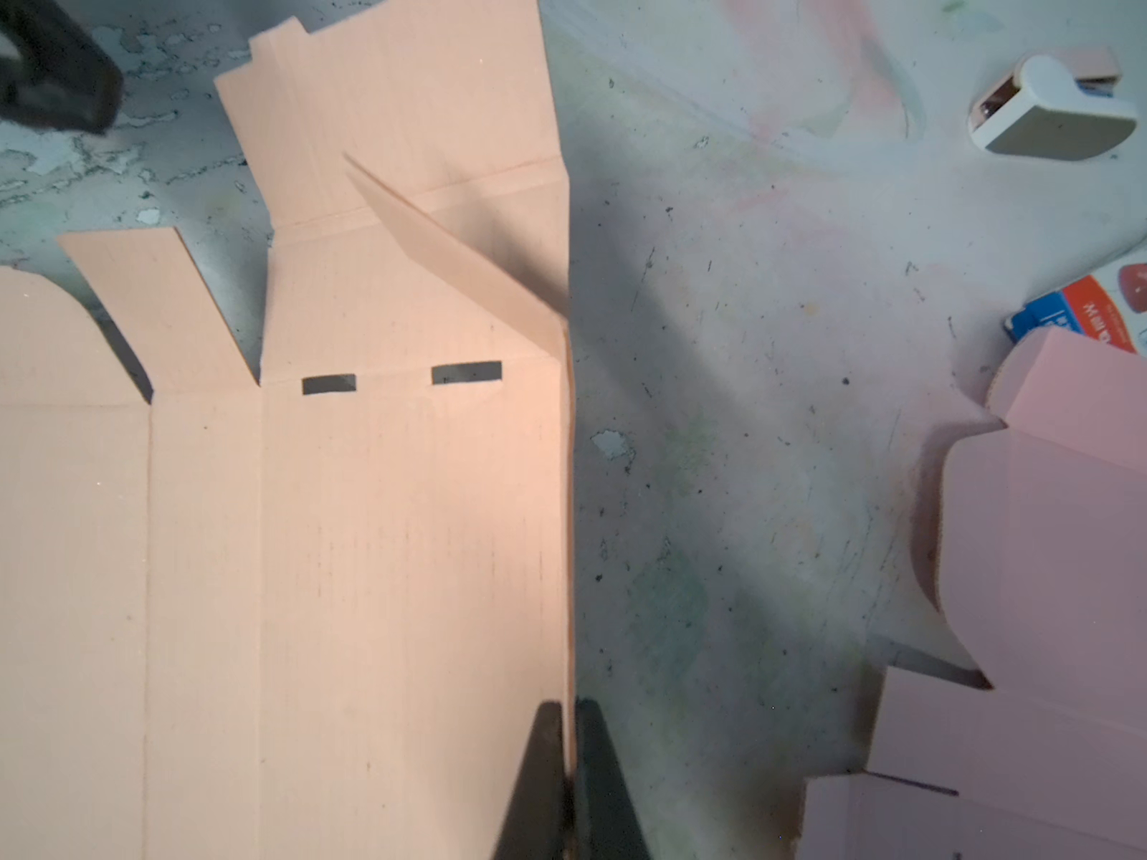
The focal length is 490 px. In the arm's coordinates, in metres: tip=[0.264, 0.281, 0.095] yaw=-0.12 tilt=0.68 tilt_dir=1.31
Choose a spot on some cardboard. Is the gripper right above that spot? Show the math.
Cardboard: at (218, 613)
Spot straight below the gripper: (548, 703)
Gap right in the image ≈ -0.094 m
Gap up in the image ≈ 0.016 m
Image right, in the arm's axes = (cos(yaw), sin(yaw)) = (cos(-0.12), sin(-0.12)) = (0.993, -0.120)
Image up, in the arm's axes = (-sin(yaw), cos(yaw)) = (0.120, 0.993)
Move = gap right * image right + gap up * image up = -0.094 * (0.993, -0.120) + 0.016 * (0.120, 0.993) = (-0.091, 0.027) m
New position = tip + move = (0.264, 0.281) + (-0.091, 0.027) = (0.173, 0.308) m
Distance to move = sqrt((-0.091)^2 + 0.027^2) = 0.095 m
Lined up (within 0.02 m)? 0.095 >= 0.02, so no
